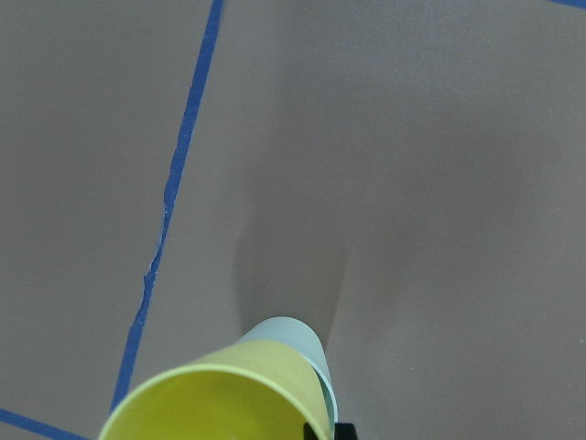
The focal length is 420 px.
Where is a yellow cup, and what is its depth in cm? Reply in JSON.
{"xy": [257, 375], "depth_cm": 15.0}
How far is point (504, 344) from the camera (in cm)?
29.2
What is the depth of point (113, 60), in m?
0.300
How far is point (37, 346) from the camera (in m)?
0.326
